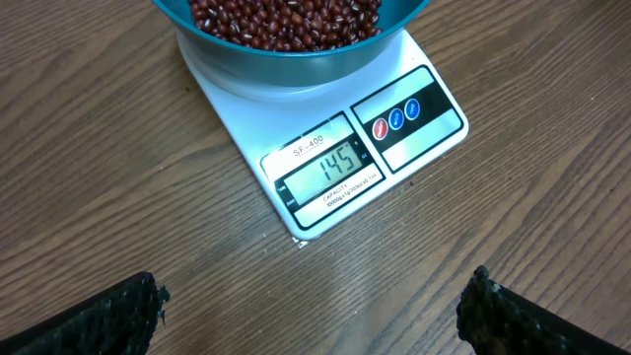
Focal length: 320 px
Is 200 mm more than the distance from the fingertips to the white scale at (333, 138)?
Answer: yes
Give the lateral move that would center the gripper on the blue bowl at (277, 68). Tell me briefly.
Answer: Just about 18 mm to the left.
how far is the blue bowl at (277, 68) in front of gripper along the direction its pointing
Tell me briefly.
Answer: About 91 mm.
